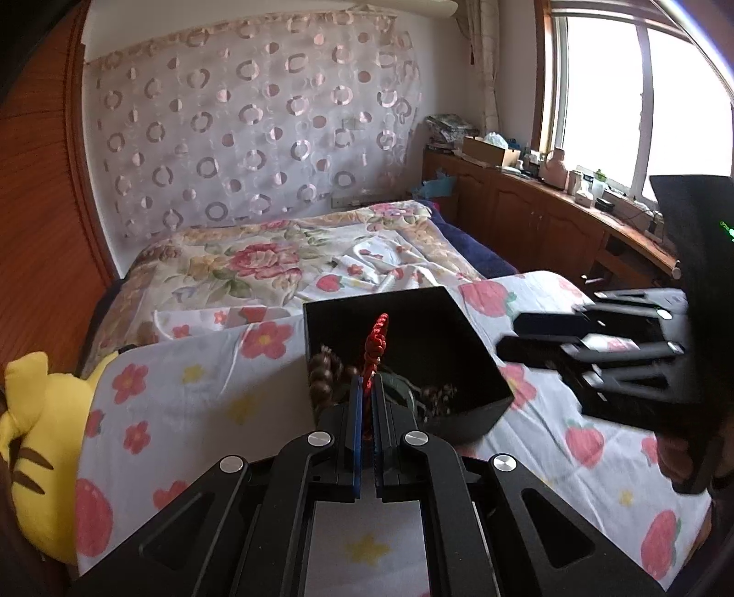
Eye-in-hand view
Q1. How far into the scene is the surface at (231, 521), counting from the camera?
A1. 0.046 m

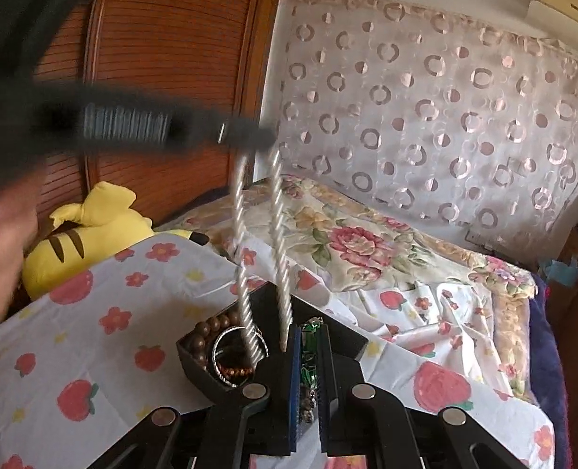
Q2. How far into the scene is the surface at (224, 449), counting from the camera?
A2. 0.051 m

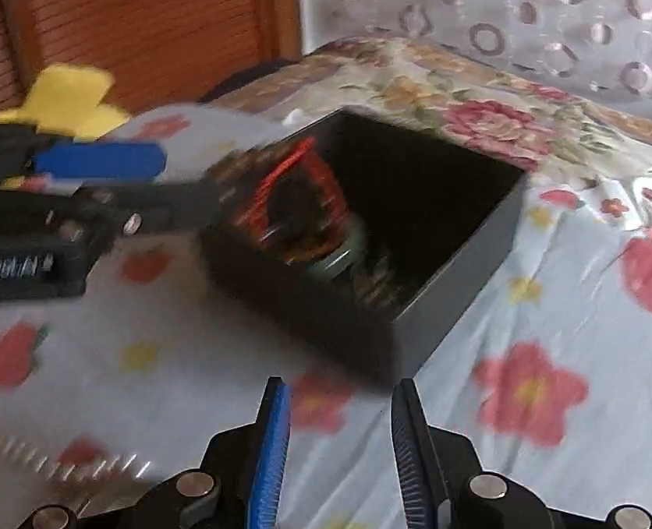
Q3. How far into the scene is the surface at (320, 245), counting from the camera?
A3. 0.258 m

